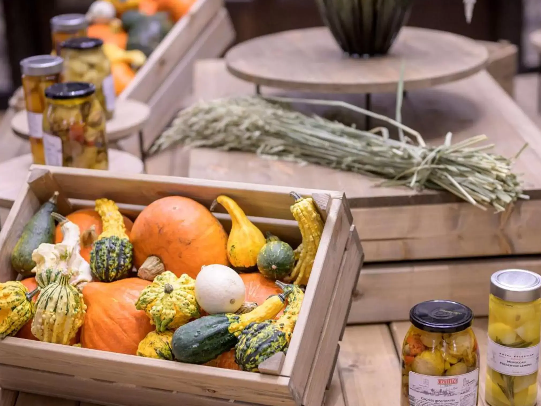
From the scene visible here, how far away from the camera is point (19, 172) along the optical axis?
219 centimetres

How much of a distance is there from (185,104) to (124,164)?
47.5 inches

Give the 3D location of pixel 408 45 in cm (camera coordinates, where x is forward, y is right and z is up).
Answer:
(275, 44, 50)

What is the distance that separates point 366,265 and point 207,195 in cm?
50

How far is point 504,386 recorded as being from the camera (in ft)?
5.56

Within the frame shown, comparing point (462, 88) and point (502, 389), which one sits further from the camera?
point (462, 88)

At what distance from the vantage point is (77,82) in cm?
206

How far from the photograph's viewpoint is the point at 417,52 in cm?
264

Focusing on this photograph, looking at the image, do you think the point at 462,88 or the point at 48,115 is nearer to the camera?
the point at 48,115

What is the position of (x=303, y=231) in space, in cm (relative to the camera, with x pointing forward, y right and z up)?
(167, 6, -5)

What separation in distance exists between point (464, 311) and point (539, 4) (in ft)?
11.1

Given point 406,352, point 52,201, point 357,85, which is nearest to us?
point 406,352

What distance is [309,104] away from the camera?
278 centimetres

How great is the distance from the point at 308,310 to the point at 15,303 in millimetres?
548

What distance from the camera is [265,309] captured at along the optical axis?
1.59 metres

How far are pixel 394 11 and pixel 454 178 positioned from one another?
719mm

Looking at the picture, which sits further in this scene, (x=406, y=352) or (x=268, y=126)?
(x=268, y=126)

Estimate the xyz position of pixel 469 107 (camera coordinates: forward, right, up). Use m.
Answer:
(2.72, 0.62, 0.30)

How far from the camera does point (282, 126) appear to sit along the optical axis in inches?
93.2

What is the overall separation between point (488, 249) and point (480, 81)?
107cm

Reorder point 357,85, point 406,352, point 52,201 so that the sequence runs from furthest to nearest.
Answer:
1. point 357,85
2. point 52,201
3. point 406,352

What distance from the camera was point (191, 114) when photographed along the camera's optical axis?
2.64 m

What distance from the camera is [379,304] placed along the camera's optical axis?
2104 millimetres
